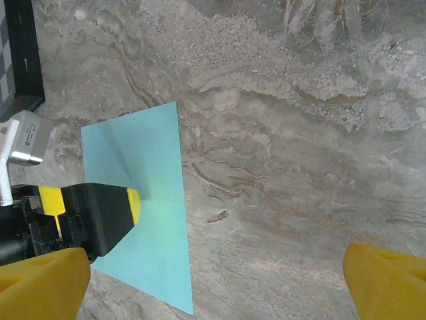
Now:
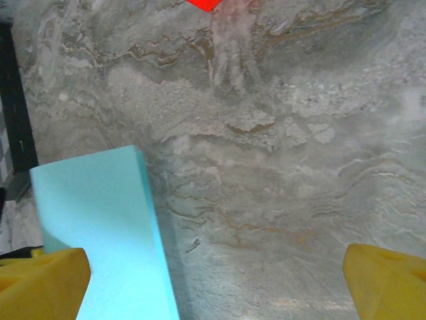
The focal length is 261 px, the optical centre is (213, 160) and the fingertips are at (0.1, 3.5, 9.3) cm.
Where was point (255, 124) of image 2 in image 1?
[336, 93]
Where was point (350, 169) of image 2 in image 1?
out of view
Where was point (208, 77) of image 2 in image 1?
[282, 19]
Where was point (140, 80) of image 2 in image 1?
[183, 8]
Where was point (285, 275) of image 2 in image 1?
[329, 275]
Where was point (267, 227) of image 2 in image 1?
[321, 218]
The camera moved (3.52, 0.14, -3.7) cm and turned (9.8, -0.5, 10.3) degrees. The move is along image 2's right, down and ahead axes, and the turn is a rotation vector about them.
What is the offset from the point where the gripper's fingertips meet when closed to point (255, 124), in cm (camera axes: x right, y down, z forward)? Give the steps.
In image 1: (336, 93)
Lens distortion: small
With the camera's turn undone = (336, 93) rotated by (-9.8, 0.5, -10.3) degrees = (325, 118)
Parallax in x = 325 - 255 = 70 px
Pixels from centre = 325 - 213 = 112 px
Depth = (focal length * move right - pixels from centre * move ahead) / parallax = (261 * 3.52 - 112 * (-3.7)) / 70 = (918.72 - (-414.4)) / 70 = 1333.12 / 70 = 19.0 cm
Right of the camera = (x - centre x) * depth / focal length = (255 - 213) * 19.0 / 261 = 3.1 cm
Down from the camera = (y - centre y) * depth / focal length = (124 - 160) * 19.0 / 261 = -2.6 cm
From the fingertips = (right, down, depth) - fingertips = (3.1, -2.6, 19.0) - (0.1, 3.5, 9.3) = (3.0, -6.1, 9.7) cm
Between the fingers? no
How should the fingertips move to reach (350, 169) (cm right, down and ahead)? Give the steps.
In image 1: out of view, so can't triangulate
Depth ≈ 15.0 cm
Right of the camera = (x - centre x) * depth / focal length = (350 - 213) * 15.0 / 261 = 7.9 cm
Down from the camera = (y - centre y) * depth / focal length = (169 - 160) * 15.0 / 261 = 0.5 cm
From the fingertips = (right, down, depth) - fingertips = (7.9, 0.5, 15.0) - (0.1, 3.5, 9.3) = (7.8, -3.0, 5.7) cm
Between the fingers? no
